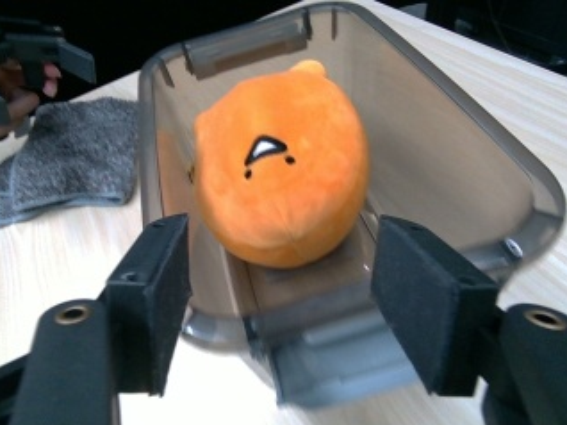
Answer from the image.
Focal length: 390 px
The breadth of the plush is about 11.1 centimetres.
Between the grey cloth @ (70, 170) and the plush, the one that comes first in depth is the plush.
